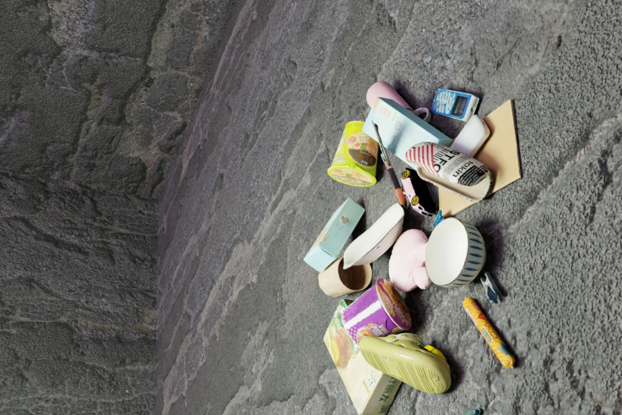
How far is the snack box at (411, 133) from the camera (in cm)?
118.6
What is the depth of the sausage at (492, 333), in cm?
97.6
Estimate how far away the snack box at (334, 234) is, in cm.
138.3
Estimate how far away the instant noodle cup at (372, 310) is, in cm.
116.3
